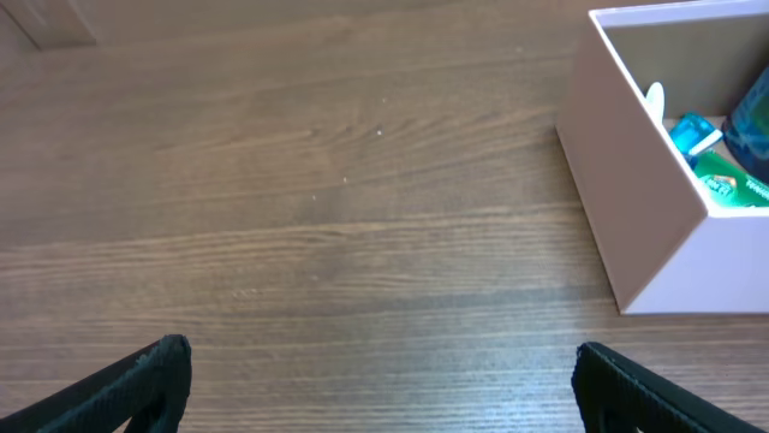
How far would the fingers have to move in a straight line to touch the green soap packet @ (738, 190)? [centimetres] 29.0
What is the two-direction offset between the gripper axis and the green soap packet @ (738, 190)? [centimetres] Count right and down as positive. (23.4, 2.4)
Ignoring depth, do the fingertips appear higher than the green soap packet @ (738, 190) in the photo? no
